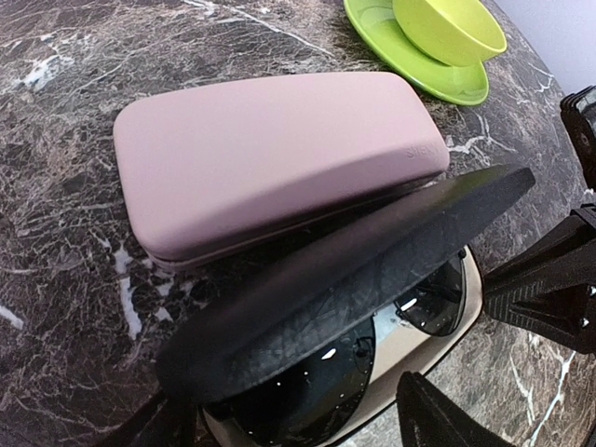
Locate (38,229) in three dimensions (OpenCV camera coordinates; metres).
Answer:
(-0.114, 0.002, 0.114)

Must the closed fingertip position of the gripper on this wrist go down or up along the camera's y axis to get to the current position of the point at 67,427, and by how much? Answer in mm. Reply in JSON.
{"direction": "down", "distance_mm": 32}

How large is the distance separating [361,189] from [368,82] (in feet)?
0.22

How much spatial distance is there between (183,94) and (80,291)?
3.72 inches

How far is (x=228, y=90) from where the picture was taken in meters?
0.13

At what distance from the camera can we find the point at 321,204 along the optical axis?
0.13 meters

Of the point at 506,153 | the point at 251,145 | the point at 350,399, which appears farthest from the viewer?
the point at 506,153

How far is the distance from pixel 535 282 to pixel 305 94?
15.3 centimetres

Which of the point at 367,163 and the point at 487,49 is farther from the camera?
the point at 487,49

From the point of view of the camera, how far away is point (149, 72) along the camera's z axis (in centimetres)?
15.5

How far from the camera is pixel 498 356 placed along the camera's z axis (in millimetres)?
168

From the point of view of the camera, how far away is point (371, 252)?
0.223 feet

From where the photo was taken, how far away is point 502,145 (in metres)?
0.24

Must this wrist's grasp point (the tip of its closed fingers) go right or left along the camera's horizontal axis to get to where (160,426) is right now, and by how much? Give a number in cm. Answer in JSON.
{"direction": "left", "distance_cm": 3.5}

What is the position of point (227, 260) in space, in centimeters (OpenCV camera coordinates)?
(-2.7, 1.6, 13.8)

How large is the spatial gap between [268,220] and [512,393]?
20.7 centimetres

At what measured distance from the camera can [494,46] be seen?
0.688 ft

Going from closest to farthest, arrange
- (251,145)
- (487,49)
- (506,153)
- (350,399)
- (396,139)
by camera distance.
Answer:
(350,399), (251,145), (396,139), (487,49), (506,153)

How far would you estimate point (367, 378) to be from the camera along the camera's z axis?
0.11 metres

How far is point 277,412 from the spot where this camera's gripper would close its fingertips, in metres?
0.01

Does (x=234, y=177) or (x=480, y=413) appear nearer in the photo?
(x=234, y=177)

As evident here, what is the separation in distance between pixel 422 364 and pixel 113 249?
146 millimetres

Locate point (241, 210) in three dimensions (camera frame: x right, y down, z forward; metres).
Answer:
(-0.017, -0.005, 0.114)

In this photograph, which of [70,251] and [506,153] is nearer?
[70,251]

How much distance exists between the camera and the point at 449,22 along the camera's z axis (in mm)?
177

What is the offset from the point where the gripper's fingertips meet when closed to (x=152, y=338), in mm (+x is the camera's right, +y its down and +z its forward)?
(-59, -7, 25)

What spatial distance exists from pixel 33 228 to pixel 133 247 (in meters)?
0.05
